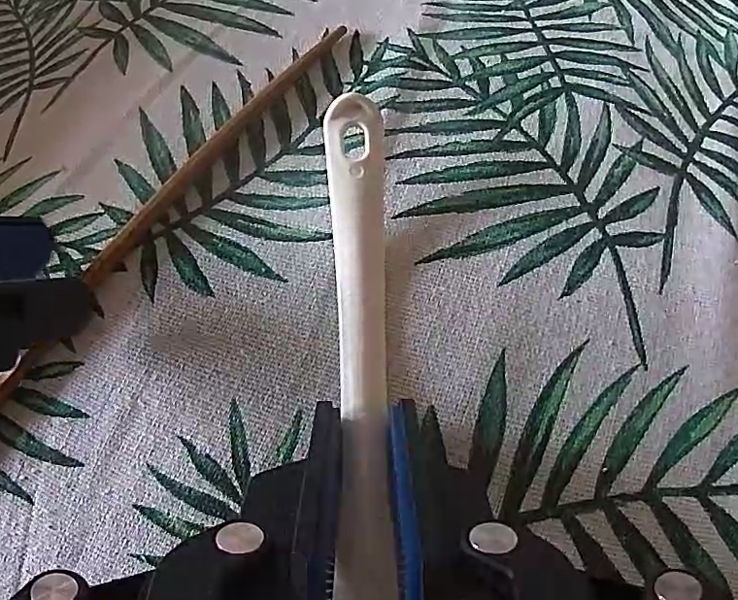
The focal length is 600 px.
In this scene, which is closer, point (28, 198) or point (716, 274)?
point (716, 274)

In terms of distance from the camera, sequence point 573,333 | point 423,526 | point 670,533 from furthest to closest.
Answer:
point 573,333 > point 670,533 > point 423,526

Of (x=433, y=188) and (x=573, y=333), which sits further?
(x=433, y=188)

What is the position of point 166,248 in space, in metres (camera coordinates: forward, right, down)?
(0.154, -0.054, -0.014)

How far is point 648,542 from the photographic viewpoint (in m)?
0.12

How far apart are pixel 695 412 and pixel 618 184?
0.07 metres

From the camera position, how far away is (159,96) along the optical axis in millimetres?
181

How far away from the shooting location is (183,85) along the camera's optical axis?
182 millimetres

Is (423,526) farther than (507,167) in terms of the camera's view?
No

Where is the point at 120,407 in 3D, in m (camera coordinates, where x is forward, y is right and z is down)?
(0.134, -0.060, 0.026)

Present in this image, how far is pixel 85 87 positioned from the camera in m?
0.19

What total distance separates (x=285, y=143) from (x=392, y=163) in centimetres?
3.2

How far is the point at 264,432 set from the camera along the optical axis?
13.1 centimetres

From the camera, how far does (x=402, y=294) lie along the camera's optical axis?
145mm

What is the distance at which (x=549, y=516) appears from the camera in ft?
0.39

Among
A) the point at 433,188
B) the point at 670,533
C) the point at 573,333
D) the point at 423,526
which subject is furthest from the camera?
the point at 433,188

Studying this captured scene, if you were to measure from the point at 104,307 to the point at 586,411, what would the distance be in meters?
0.12

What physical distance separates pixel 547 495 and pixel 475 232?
6.8 cm

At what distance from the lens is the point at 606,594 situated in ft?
0.24

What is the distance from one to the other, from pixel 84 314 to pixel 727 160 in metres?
0.19

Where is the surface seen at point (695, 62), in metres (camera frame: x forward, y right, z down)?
(0.181, 0.119, -0.085)

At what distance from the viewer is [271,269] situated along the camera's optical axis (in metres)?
0.15

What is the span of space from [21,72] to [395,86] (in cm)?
14.8
